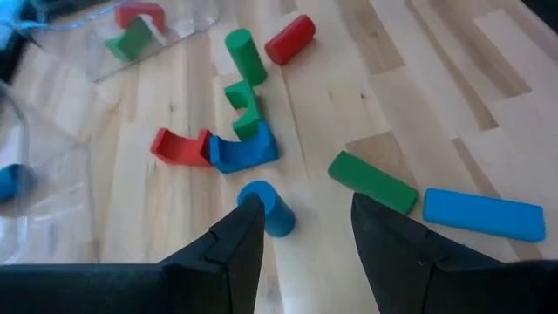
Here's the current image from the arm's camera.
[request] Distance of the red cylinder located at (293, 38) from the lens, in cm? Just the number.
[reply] 33
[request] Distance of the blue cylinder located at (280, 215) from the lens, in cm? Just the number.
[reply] 21
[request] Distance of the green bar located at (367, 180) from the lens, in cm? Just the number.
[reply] 24
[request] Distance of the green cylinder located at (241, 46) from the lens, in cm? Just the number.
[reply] 29
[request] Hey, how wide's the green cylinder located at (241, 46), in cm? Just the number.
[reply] 3
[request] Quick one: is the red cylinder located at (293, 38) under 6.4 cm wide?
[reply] Yes.
